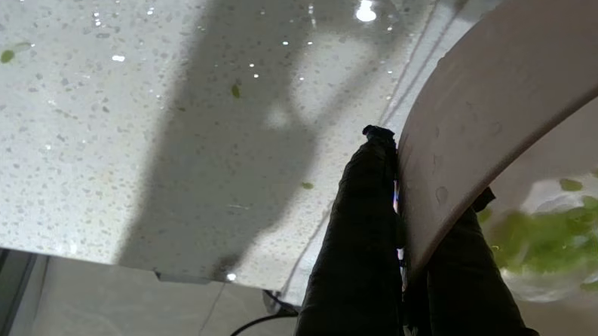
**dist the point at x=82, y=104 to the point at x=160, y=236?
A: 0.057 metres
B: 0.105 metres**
B

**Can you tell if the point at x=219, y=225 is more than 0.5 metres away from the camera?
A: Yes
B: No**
B

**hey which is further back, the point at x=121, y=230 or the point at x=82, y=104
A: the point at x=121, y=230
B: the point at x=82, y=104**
A

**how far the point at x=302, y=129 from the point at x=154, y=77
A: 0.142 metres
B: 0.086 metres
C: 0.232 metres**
B

